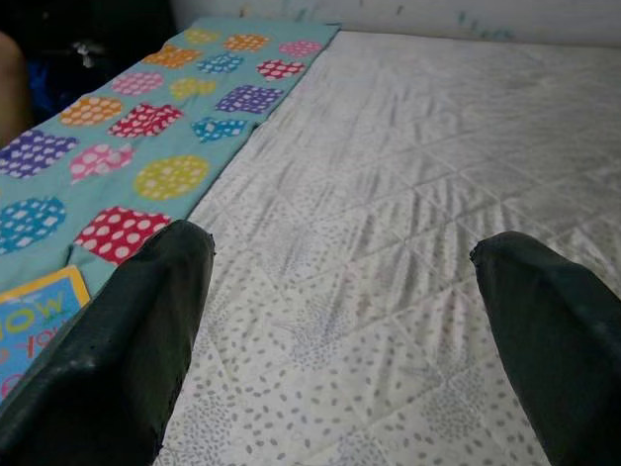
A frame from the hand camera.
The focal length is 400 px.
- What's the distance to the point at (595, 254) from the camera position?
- around 21.4 in
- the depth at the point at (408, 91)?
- around 36.3 in
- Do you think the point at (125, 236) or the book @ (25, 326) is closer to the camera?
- the book @ (25, 326)
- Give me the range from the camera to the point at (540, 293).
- around 2.9 in
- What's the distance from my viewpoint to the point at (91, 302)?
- around 2.5 in
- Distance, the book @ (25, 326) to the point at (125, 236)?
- around 6.7 in
